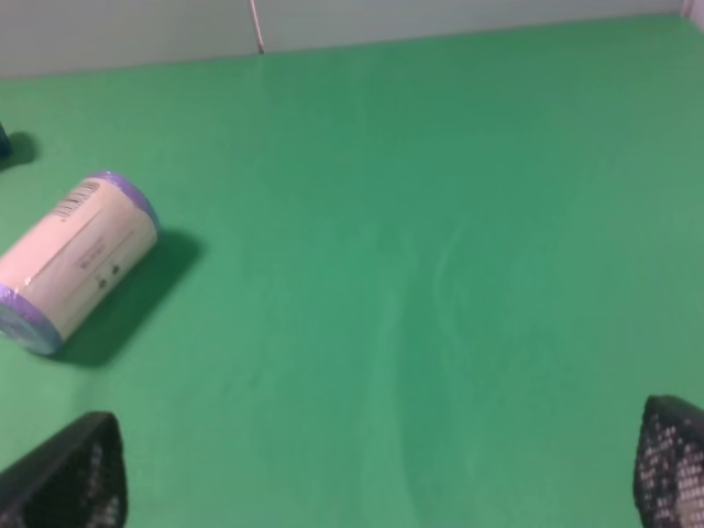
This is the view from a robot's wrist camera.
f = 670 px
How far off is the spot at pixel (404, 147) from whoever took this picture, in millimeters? about 542 mm
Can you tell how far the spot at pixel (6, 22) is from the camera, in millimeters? about 605 mm
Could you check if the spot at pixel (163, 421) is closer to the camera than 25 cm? no
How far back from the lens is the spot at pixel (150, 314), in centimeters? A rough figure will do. about 44 cm
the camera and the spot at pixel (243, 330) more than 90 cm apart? no
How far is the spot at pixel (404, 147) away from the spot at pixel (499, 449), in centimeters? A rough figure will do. about 26 cm
